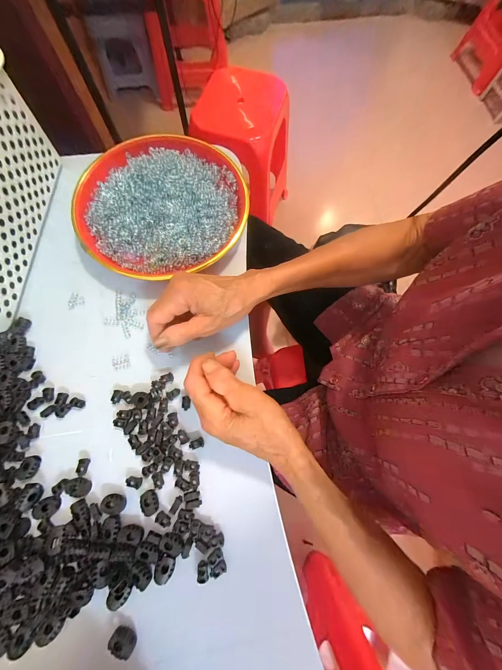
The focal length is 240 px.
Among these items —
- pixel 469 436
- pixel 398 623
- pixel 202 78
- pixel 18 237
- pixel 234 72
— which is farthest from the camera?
pixel 202 78

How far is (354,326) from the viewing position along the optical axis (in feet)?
1.373

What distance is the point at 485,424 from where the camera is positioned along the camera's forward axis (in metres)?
0.157

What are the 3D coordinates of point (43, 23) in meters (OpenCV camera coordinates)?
(-0.790, -1.185, 0.933)

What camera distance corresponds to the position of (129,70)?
1562 millimetres

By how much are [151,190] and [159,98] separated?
2.187 m

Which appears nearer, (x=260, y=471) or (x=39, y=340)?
(x=260, y=471)

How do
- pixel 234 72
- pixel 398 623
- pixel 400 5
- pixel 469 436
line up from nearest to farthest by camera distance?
1. pixel 469 436
2. pixel 398 623
3. pixel 234 72
4. pixel 400 5

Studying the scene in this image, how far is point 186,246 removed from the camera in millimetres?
310

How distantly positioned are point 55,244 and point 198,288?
245 mm

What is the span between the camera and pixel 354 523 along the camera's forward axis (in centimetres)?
22.2

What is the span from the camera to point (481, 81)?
148.8 centimetres

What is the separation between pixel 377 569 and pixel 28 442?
359mm

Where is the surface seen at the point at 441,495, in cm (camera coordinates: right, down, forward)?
(14.1, 11.9, 18.1)

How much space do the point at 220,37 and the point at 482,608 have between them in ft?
7.268

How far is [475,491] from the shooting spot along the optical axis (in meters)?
0.161

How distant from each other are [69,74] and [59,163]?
1258mm

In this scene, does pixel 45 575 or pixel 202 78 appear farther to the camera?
pixel 202 78

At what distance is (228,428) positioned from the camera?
208 mm

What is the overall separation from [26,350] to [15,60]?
1.465 metres

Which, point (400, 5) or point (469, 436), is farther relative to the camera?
point (400, 5)

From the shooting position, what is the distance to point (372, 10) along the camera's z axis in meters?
1.657

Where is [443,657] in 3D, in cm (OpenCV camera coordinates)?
(14.8, 24.9, 18.9)
